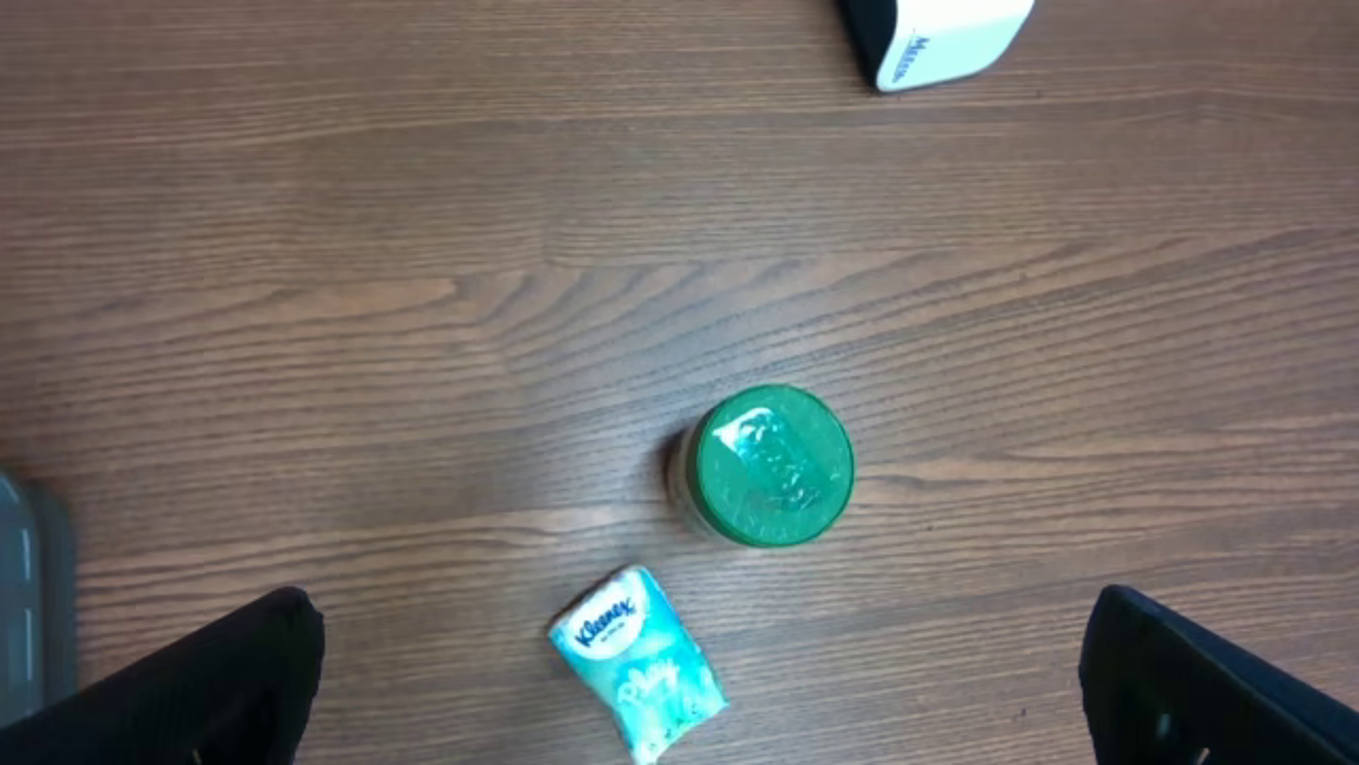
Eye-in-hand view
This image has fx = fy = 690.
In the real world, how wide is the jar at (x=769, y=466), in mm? 68 millimetres
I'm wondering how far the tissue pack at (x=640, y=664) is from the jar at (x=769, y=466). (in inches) 4.2 inches
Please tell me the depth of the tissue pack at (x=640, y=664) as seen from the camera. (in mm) 299 millimetres
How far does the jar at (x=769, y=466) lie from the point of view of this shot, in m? 0.272 metres
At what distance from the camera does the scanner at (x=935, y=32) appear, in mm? 373 millimetres
